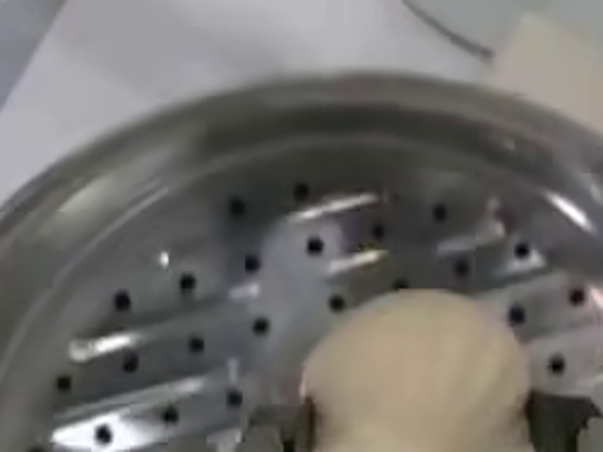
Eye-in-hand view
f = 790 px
Measured from the camera, pixel (x=169, y=239) is 29.4 cm away.
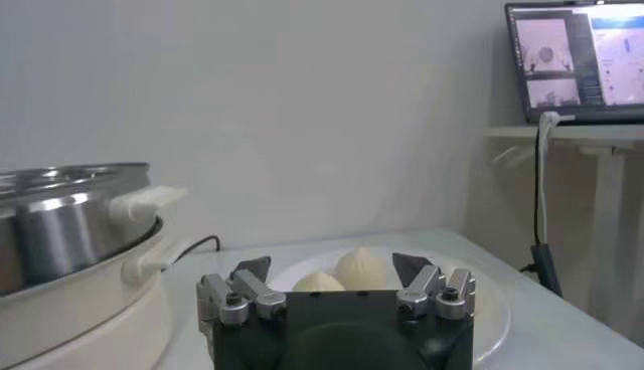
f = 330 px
Measured from the camera, pixel (x=469, y=52) is 73.7 cm away.
